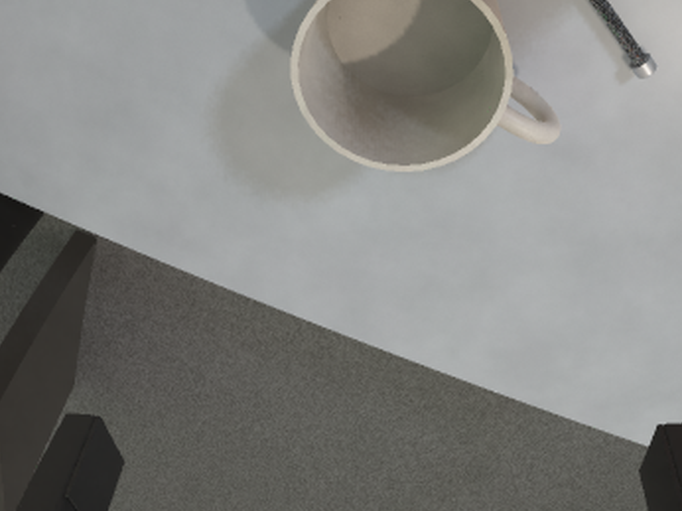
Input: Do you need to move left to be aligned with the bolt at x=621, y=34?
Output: no
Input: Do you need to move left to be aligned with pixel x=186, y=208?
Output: yes
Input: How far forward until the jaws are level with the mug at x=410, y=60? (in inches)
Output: 10 inches from the fingertips.
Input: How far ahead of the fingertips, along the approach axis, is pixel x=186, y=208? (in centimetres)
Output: 26 centimetres along the approach axis.
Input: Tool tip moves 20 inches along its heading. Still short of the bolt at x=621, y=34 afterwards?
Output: no
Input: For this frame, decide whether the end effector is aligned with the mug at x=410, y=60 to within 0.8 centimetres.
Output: no
